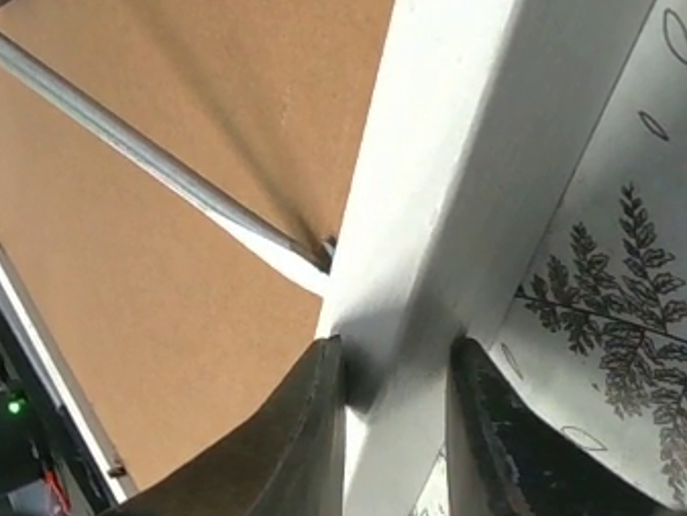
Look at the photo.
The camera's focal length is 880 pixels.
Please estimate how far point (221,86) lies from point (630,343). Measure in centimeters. The distance of point (221,86) from point (630,343) is about 9.2 centimeters.
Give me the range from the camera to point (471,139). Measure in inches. Point (471,139) lies at roughly 4.2 inches from the camera.
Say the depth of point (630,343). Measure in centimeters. Relative to the camera, point (630,343) sits at a depth of 12.7 centimeters.
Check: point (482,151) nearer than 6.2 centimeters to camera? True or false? false
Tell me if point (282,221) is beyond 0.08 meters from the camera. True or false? true
